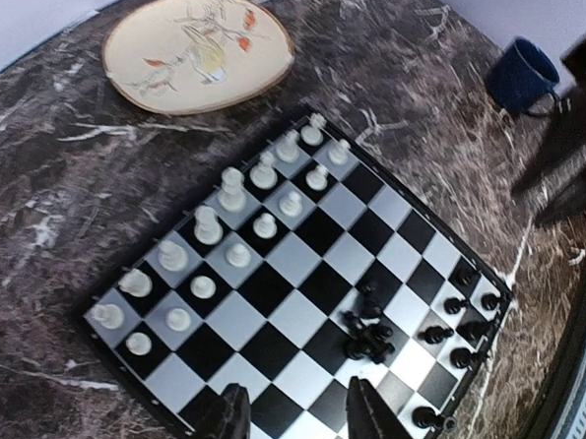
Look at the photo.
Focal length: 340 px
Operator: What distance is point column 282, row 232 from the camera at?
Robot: approx. 0.259 metres
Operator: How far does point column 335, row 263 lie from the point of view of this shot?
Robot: approx. 0.259 metres
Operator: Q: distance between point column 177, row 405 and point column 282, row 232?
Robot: approx. 0.149 metres
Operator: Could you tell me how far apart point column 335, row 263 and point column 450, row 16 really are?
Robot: approx. 0.527 metres
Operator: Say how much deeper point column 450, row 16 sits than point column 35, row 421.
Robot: approx. 0.311 metres
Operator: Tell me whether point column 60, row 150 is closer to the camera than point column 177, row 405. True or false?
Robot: false
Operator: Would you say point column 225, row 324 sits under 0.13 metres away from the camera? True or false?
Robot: false
